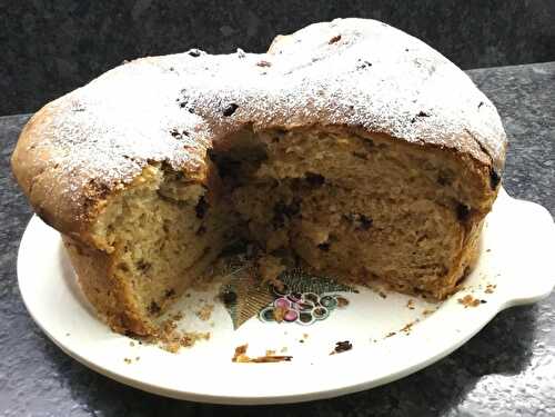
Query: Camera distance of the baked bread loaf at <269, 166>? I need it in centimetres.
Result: About 51.7 centimetres
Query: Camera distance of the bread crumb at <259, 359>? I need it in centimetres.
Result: About 47.2 centimetres
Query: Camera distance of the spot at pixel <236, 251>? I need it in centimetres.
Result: About 54.9 centimetres
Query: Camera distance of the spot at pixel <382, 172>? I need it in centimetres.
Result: About 49.6 centimetres
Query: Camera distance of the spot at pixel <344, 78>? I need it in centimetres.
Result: About 50.5 centimetres
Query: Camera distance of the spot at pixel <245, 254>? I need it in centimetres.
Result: About 54.7 centimetres
